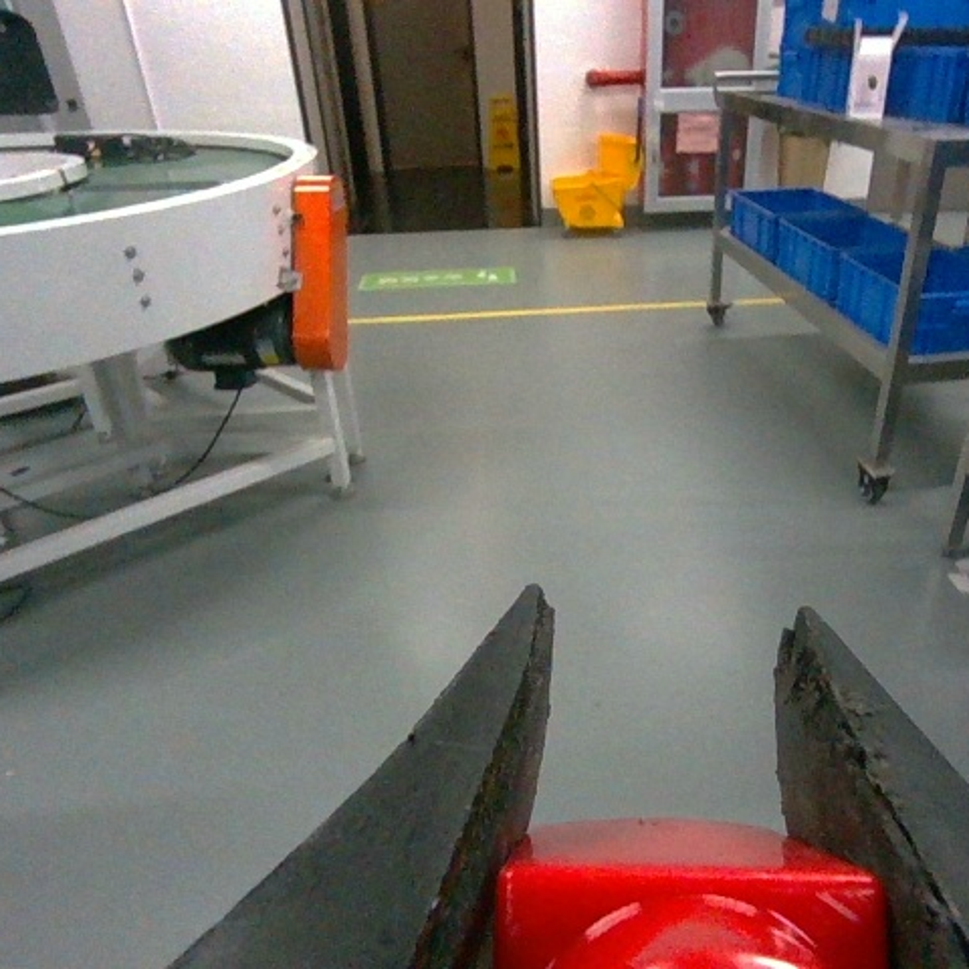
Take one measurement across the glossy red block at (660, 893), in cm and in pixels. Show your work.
Real size ≈ 3.2 cm
Edge pixels: (497, 893), (883, 893)
Size in the image = 883 - 497 = 386 px
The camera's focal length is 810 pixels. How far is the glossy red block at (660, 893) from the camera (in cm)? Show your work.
Distance = focal length * real size / size in the image = 810 * 3.2 / 386 = 6.7 cm
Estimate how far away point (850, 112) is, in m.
2.186
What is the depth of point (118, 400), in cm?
202.2
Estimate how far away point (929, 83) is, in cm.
207.0
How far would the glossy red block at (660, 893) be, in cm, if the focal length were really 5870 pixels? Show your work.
Distance = focal length * real size / size in the image = 5870 * 3.2 / 386 = 48.7 cm
